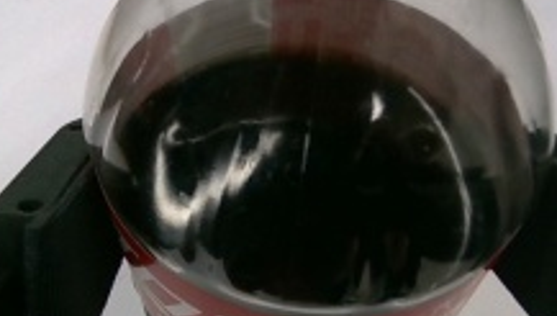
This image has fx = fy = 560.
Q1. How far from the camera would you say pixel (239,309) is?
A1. 7.0 cm.

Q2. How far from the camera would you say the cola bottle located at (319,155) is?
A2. 6.6 cm.

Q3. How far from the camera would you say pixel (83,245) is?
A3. 8.2 cm.

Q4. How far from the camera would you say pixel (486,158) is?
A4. 7.0 cm.

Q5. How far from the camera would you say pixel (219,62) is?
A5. 6.6 cm.

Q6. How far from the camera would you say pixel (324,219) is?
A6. 6.6 cm.

